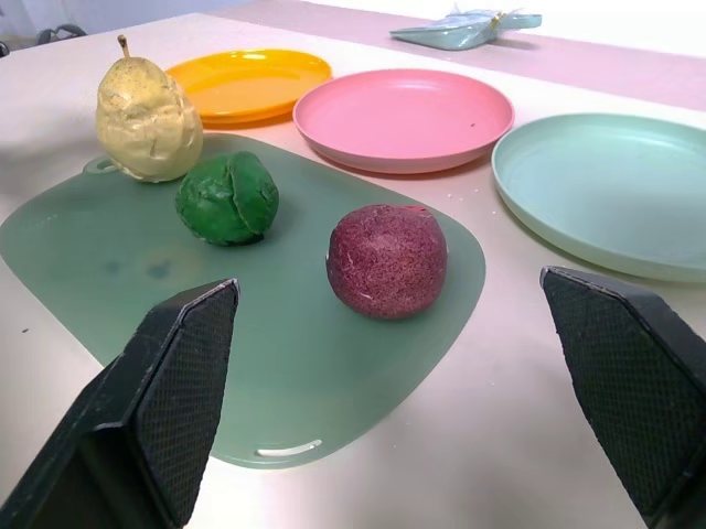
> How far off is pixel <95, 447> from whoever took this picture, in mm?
approx. 55 millimetres
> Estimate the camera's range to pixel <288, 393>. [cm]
approx. 19.7 centimetres
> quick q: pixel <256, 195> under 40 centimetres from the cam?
yes
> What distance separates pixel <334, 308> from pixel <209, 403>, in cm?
approx. 15.7 centimetres
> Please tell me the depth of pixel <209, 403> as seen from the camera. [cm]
approx. 7.9 centimetres
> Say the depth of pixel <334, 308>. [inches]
approx. 9.2 inches
